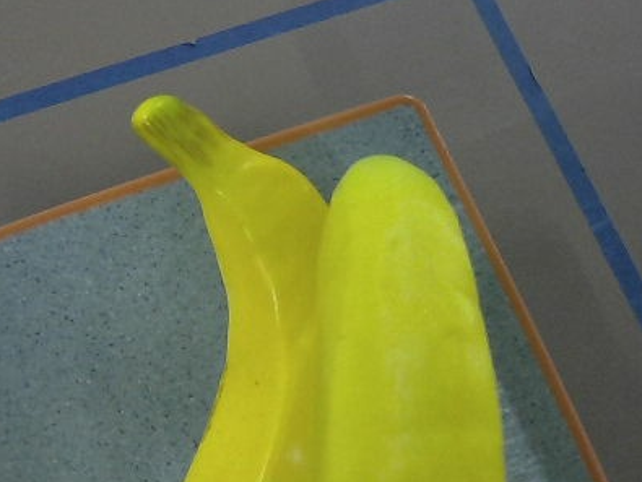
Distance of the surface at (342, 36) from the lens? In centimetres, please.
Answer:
I'd estimate 34.0 cm.
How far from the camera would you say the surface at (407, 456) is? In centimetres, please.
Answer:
Estimated at 14.3 cm.
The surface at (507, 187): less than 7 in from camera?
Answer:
Nope.
